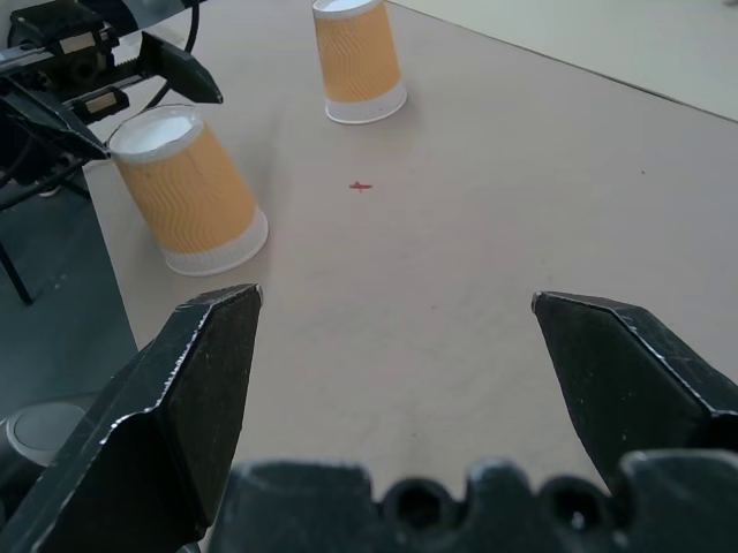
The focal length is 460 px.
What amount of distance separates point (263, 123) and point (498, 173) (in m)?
0.215

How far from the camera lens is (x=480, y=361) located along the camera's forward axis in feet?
0.709

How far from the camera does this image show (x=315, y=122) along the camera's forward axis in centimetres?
39.5

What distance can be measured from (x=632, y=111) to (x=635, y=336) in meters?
0.326

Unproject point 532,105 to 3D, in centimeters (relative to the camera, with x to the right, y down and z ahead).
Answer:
(13.2, -12.9, 35.8)

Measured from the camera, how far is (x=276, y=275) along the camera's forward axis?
27.7 centimetres

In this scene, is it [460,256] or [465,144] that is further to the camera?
[465,144]

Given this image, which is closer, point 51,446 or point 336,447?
point 336,447

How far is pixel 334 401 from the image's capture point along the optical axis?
0.214 meters

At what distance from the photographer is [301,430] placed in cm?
20.6

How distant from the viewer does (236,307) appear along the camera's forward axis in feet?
0.281

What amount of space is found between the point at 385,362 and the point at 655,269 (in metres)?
0.147

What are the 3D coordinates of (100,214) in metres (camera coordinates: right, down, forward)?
(-0.198, -0.041, 0.342)

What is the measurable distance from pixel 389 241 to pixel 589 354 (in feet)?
0.669

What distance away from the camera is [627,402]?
71 mm

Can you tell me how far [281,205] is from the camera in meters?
0.323

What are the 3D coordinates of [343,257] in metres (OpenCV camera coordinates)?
(-0.013, -0.008, 0.279)

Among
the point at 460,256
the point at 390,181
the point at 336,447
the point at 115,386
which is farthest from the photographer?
the point at 390,181

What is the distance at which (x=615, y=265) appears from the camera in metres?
0.240

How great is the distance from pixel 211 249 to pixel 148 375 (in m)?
0.229

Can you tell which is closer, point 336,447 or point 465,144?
point 336,447

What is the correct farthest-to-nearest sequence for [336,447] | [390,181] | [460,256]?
[390,181], [460,256], [336,447]

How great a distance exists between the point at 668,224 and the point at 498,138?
0.425ft
